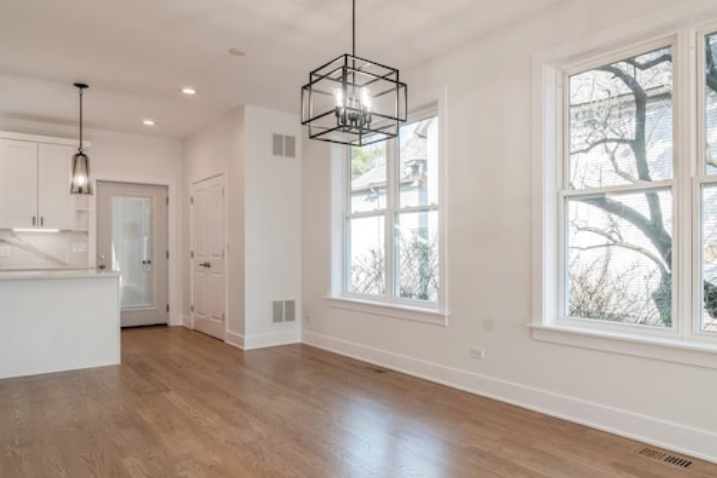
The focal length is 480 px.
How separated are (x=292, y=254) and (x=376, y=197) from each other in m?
1.47

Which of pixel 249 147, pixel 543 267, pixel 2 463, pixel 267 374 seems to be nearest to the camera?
pixel 2 463

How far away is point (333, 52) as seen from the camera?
4.27 metres

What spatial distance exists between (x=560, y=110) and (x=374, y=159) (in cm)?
222

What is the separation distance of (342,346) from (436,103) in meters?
2.80

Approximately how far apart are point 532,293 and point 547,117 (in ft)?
4.22

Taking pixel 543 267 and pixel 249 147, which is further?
pixel 249 147

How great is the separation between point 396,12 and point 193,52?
1872mm

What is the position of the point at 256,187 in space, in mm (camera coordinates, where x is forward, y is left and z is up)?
(5800, 1198, 606)

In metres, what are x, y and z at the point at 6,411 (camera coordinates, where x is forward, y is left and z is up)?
(3.66, 2.56, -1.27)

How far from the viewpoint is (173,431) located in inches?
125

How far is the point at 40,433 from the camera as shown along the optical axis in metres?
3.22

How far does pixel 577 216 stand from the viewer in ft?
11.0

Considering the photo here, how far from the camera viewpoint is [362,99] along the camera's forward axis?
2.62m

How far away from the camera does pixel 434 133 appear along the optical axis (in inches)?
175

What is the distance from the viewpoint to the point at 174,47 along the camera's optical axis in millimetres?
4218

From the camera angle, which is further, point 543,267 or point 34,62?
point 34,62

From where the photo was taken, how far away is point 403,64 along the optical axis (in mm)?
4562

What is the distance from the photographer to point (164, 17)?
3687mm

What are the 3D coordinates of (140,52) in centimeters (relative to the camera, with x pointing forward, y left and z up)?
(432, 187, 161)

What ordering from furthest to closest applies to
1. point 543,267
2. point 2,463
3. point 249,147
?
point 249,147, point 543,267, point 2,463

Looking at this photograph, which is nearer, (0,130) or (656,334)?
(656,334)

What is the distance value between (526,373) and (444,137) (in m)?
2.08
